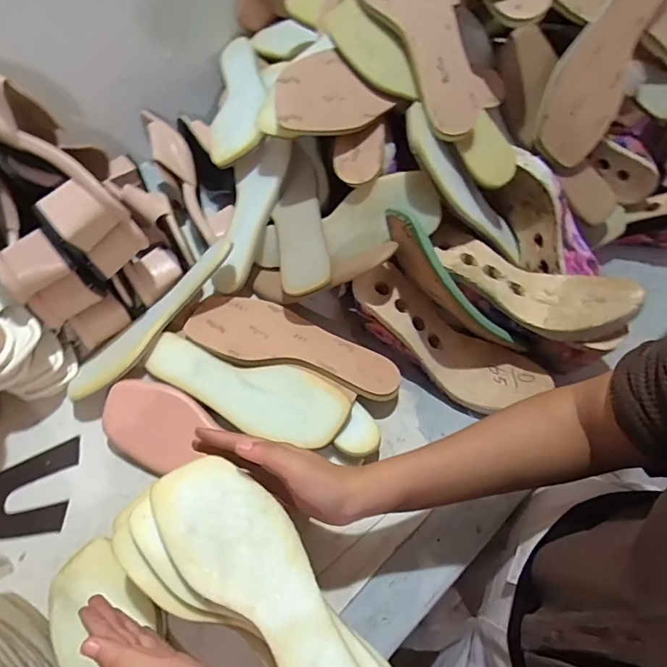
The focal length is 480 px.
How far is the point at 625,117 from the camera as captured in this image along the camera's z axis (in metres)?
0.63

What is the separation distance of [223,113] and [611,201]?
0.53 meters

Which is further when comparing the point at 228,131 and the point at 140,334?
the point at 228,131

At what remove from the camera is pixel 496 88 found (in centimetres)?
52.6

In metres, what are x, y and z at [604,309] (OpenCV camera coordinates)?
(0.271, -0.024, 0.481)

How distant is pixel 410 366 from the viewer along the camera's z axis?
1.848 ft

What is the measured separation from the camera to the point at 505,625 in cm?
41.3

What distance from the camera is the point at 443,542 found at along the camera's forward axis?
0.48 metres

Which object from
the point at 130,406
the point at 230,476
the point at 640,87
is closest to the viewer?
the point at 230,476

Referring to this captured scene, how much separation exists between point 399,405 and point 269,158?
1.105 ft

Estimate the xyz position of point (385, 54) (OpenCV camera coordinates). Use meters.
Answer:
(0.053, -0.281, 0.487)

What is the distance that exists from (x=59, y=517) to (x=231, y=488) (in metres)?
0.24

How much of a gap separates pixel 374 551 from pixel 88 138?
620 millimetres

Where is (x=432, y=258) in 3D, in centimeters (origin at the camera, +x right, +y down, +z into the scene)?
(9.6, -7.3, 46.7)

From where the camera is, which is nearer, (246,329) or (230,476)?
(230,476)

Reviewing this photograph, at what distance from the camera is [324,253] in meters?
0.53

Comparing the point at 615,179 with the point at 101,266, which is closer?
the point at 101,266

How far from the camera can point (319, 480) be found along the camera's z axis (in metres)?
0.36

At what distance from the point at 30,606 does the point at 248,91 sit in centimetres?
63.1

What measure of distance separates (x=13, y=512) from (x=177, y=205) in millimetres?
406

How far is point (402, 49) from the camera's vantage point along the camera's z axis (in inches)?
19.18

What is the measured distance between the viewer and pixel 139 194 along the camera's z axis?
566 millimetres

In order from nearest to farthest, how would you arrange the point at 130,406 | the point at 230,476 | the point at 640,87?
the point at 230,476, the point at 130,406, the point at 640,87
